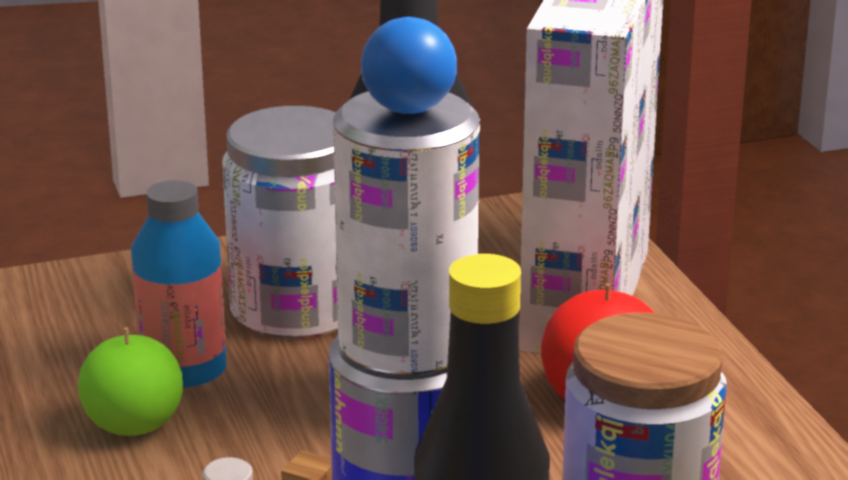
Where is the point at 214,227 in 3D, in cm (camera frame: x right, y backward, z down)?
(-37.2, -336.2, -2.2)

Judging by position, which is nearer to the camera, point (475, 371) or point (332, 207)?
point (475, 371)

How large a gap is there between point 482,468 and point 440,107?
16.6cm

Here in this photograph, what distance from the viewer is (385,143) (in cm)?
82.5

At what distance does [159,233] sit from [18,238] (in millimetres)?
2280

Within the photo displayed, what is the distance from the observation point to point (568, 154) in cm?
111.8

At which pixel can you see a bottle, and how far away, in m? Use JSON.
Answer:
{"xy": [180, 282], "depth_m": 1.116}

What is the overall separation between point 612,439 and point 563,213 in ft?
0.764

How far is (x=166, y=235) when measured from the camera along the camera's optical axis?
1112mm

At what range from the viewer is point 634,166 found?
117.8cm

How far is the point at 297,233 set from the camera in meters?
1.161

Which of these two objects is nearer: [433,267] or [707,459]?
[433,267]

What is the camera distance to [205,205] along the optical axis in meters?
3.441

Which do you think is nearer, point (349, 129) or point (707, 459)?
point (349, 129)

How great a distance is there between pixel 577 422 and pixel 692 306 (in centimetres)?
31.1

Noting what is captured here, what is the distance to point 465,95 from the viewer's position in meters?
1.036

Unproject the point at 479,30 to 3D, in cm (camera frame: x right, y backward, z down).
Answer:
(12.4, -423.7, -46.9)

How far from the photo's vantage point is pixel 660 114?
141.48 inches
